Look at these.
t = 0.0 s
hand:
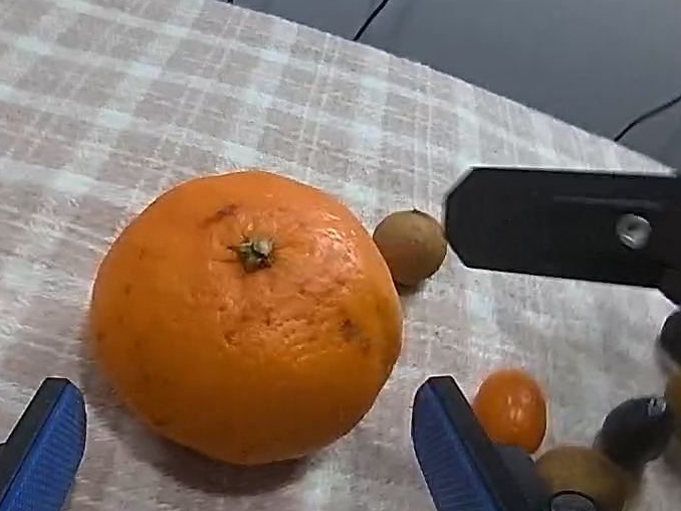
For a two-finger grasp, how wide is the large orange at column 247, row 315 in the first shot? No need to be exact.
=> Something like 7cm.
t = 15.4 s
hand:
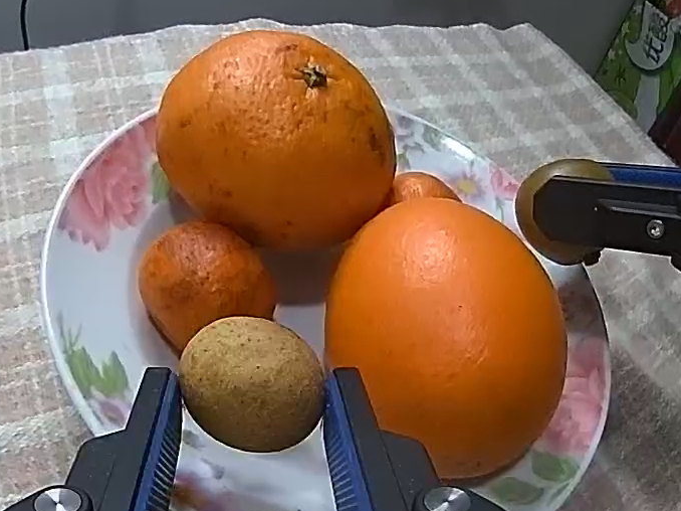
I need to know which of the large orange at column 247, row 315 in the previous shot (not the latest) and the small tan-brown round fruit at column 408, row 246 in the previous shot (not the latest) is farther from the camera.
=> The more distant is the small tan-brown round fruit.
